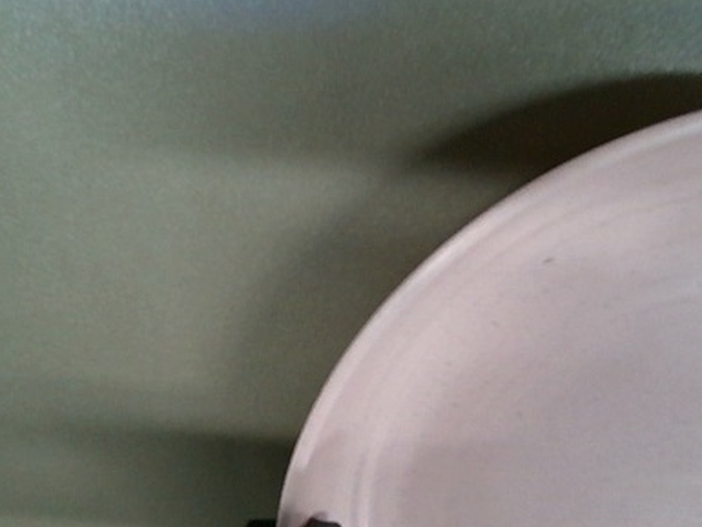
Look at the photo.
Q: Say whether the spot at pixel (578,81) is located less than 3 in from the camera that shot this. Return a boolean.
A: false
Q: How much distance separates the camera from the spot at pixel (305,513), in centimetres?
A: 14.8 cm
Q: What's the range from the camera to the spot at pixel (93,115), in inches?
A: 5.4 in
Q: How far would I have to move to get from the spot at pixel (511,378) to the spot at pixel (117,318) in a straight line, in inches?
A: 3.4 in
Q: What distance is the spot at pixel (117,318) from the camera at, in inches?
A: 5.9 in
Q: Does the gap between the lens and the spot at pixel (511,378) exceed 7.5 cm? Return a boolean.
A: true
